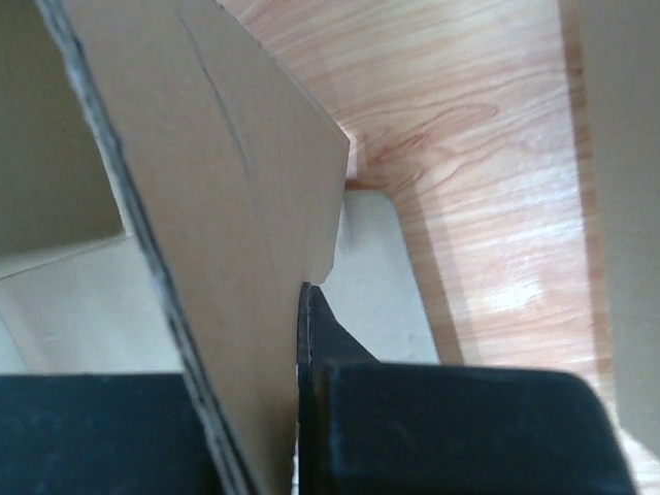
**Question:** please estimate depth for the spot at pixel x=501, y=55
Round it.
**Answer:** ~7 inches

**Question:** Find which of the spot at pixel x=576, y=237 and the spot at pixel x=28, y=384 lies farther from the camera.
**Answer:** the spot at pixel x=576, y=237

**Question:** At what distance from the camera does the spot at pixel x=368, y=118 appear? Round it.
**Answer:** ~8 inches

**Question:** In this picture, how far from the camera is the spot at pixel x=406, y=74? Round it.
**Answer:** ~7 inches

**Question:** Are the camera and the spot at pixel x=620, y=282 separated by more than 4.9 inches? True or false?
**Answer:** true

